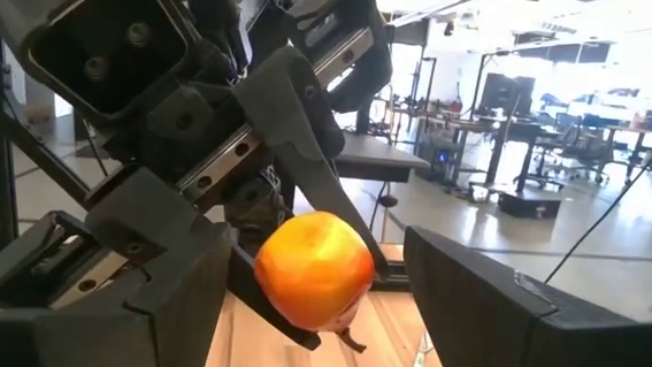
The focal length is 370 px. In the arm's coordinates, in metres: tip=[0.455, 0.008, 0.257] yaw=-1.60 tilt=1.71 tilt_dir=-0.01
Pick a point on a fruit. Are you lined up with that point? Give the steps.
Fruit: pixel (314, 269)
Going straight down, the gripper lands at: (326, 236)
Gap right in the picture: about -0.005 m
Gap up in the picture: about -0.017 m
Picture right, in the arm's axes = (cos(yaw), sin(yaw)) = (cos(-1.60), sin(-1.60)) = (-0.029, -1.000)
Picture up, in the arm's axes = (-sin(yaw), cos(yaw)) = (1.000, -0.029)
Move = gap right * picture right + gap up * picture up = -0.005 * (-0.029, -1.000) + (-0.017) * (1.000, -0.029) = (-0.017, 0.005) m
New position = tip + move = (0.455, 0.008) + (-0.017, 0.005) = (0.438, 0.013) m
Distance to move = sqrt((-0.017)^2 + 0.005^2) = 0.018 m
Lined up (within 0.02 m)? 0.018 < 0.02, so yes
